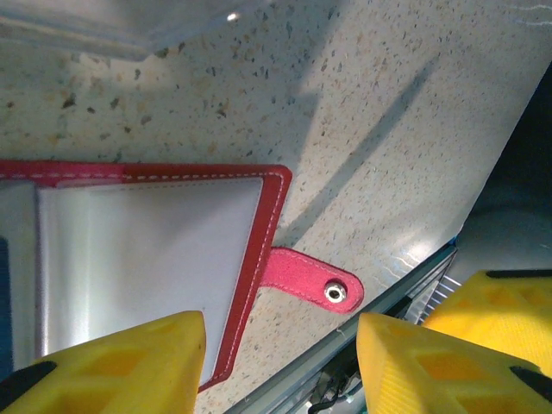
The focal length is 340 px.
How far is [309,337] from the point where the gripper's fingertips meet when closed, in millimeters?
165

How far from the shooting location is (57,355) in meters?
0.066

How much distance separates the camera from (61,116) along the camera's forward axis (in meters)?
0.068

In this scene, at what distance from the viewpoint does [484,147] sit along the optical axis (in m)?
0.385

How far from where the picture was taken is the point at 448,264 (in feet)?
1.943

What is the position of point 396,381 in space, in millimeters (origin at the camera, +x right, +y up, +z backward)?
(23, -33, -64)

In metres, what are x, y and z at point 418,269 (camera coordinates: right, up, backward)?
(0.197, -0.087, -0.462)

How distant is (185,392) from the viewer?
7.7 centimetres

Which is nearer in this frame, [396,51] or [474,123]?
[396,51]

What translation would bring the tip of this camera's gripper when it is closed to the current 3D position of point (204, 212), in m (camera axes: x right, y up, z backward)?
(-0.022, 0.032, -0.005)

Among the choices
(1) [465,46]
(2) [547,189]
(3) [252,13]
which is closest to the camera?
(3) [252,13]

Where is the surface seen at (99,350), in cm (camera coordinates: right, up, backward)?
(-3.6, -3.0, -6.8)

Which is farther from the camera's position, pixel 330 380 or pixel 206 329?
pixel 330 380

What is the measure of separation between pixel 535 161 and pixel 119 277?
608mm

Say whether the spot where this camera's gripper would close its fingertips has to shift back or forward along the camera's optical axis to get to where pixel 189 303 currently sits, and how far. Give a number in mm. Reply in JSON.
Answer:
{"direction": "forward", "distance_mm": 19}

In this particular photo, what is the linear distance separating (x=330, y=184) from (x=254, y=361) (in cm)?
11.2

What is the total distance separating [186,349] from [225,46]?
76 millimetres

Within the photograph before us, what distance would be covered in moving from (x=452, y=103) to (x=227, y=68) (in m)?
0.202

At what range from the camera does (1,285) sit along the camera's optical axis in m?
0.064

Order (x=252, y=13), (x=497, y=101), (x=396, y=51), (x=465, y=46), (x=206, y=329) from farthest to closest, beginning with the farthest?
1. (x=497, y=101)
2. (x=465, y=46)
3. (x=396, y=51)
4. (x=206, y=329)
5. (x=252, y=13)

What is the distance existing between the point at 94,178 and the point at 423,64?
170mm

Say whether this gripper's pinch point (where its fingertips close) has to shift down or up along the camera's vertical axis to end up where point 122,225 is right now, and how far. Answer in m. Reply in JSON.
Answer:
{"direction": "up", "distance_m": 0.030}

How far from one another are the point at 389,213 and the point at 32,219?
22.3cm

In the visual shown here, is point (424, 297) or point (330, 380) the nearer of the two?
point (330, 380)

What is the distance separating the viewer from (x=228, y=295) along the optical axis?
12.7 cm

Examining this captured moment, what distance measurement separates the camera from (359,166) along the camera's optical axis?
0.576ft

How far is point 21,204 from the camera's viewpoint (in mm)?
62
